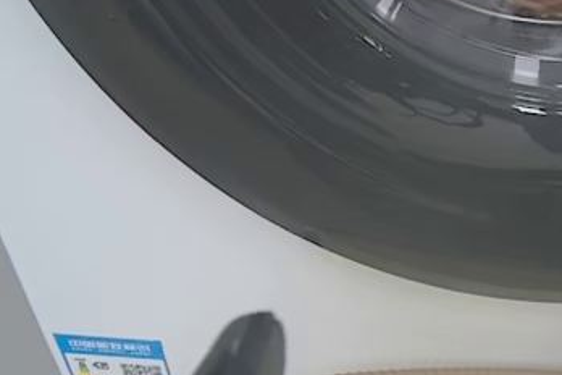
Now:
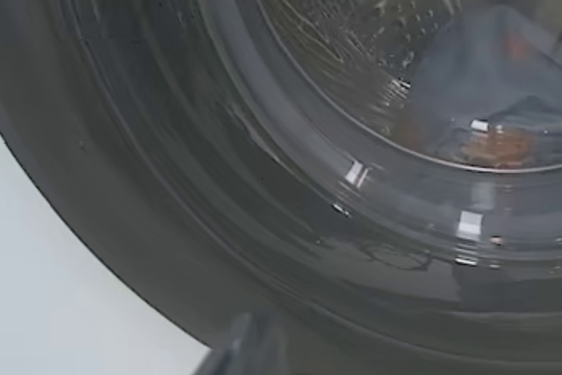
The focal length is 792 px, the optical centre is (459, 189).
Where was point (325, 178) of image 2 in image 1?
[367, 25]
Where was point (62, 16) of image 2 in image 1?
out of view
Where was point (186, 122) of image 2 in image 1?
out of view
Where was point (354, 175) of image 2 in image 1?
[397, 15]
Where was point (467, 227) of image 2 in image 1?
[524, 73]
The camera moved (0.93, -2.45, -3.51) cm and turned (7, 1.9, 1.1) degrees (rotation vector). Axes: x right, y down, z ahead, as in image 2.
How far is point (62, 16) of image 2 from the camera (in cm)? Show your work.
In image 1: out of view, so can't triangulate
Depth by eye ~ 31.5 cm
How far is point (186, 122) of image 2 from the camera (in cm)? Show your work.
In image 1: out of view, so can't triangulate
Depth by eye ~ 35.1 cm
